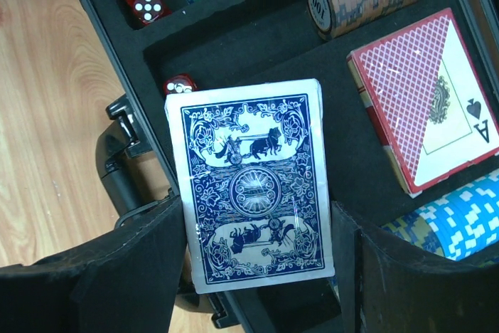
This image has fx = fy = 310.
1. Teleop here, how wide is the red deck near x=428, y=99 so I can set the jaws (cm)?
about 6.6 cm
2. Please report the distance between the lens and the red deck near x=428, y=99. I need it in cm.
about 17.6 cm
